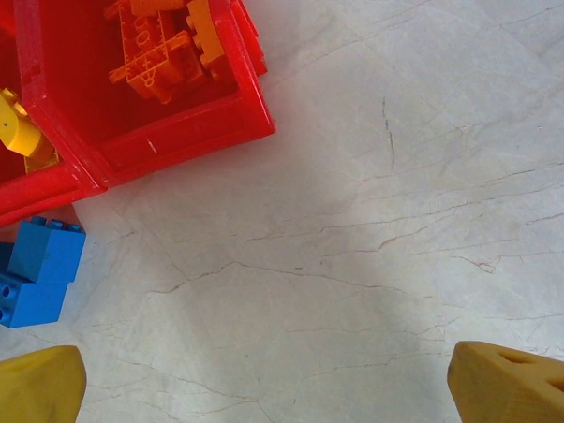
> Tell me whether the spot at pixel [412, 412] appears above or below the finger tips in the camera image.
The spot at pixel [412, 412] appears below the finger tips in the camera image.
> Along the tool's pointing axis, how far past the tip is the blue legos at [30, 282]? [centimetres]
14.1 cm.
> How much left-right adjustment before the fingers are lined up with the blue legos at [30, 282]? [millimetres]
About 161 mm left.
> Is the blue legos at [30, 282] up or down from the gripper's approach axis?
Shift down.
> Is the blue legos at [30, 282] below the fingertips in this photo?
No.
